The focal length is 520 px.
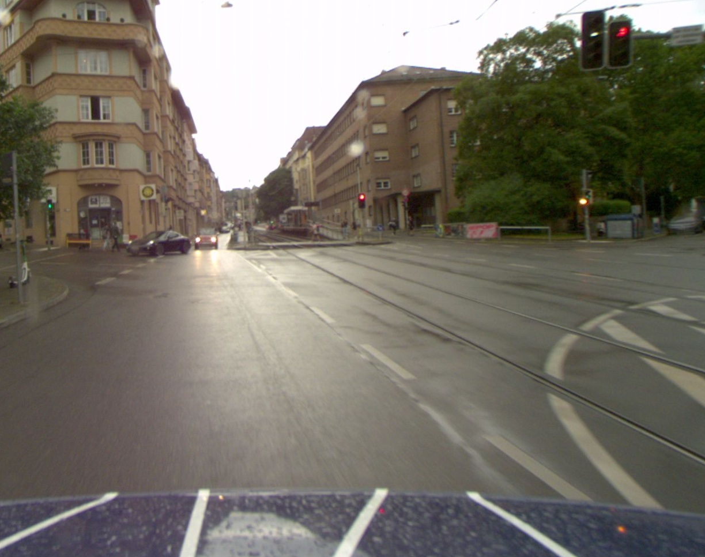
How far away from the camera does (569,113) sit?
3986 cm

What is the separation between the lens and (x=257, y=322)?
8.85 metres

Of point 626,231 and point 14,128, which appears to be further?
point 626,231

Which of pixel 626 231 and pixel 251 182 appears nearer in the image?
pixel 626 231

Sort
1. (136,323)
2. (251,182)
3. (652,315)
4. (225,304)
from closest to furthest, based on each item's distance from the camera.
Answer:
1. (136,323)
2. (652,315)
3. (225,304)
4. (251,182)

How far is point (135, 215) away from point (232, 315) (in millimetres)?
26570

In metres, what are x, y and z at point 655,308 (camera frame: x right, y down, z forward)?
(4.56, 0.41, 10.19)

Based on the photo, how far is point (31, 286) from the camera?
12.2m

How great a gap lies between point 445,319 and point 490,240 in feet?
89.7

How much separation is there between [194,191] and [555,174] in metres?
46.0

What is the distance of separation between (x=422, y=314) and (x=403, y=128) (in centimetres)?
5866

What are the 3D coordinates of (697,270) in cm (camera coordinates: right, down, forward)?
(818, -33, 1618)

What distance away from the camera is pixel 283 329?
8.37 meters

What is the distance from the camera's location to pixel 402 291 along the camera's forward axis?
12.7 meters

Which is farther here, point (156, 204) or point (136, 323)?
point (156, 204)

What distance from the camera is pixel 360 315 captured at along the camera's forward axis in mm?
9542

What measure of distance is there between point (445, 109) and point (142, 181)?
3440cm

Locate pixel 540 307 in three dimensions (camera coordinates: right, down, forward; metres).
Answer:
(2.99, 0.45, 10.34)

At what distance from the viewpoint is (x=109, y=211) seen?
122 feet

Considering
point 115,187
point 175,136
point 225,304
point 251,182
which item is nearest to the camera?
point 225,304

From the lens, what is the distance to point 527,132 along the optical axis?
4096cm

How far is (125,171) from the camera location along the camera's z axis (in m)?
32.1

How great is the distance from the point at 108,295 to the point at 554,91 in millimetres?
37389
